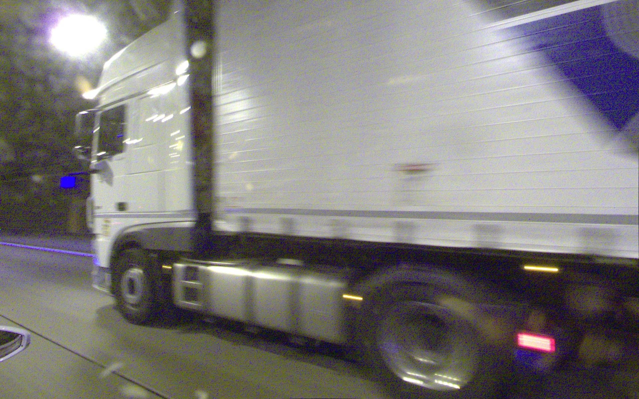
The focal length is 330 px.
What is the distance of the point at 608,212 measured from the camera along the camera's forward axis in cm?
180

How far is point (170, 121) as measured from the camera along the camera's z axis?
3.95 metres

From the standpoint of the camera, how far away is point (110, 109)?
4073 mm

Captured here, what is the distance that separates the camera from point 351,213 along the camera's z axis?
2.49 m

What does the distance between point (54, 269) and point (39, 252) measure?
14.7 feet

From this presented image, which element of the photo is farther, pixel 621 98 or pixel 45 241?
pixel 45 241

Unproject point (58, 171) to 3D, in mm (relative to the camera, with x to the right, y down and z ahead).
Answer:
(-16507, -2072, 20641)

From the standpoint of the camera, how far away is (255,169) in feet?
13.3

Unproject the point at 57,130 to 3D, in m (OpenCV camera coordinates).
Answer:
(-11.66, -3.22, 14.52)

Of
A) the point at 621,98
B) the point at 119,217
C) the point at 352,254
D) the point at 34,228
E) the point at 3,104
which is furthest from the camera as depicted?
the point at 34,228

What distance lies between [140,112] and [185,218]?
1.90 meters

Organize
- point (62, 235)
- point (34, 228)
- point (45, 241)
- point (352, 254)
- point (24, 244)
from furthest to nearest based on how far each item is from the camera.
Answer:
point (34, 228) > point (62, 235) > point (45, 241) > point (24, 244) > point (352, 254)

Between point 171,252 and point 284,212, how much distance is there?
8.12 feet

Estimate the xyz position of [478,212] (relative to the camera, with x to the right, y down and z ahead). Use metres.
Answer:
(1.01, 0.04, 2.08)

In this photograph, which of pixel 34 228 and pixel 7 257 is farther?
pixel 34 228

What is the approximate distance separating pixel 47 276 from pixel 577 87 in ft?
31.2

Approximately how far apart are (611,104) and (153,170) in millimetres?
4361

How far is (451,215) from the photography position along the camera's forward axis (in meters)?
2.12

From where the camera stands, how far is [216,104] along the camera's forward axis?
139 inches

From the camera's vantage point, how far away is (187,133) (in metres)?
3.75

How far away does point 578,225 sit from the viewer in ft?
5.95

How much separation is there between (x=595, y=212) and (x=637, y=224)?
192mm

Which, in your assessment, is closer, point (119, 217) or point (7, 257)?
point (119, 217)
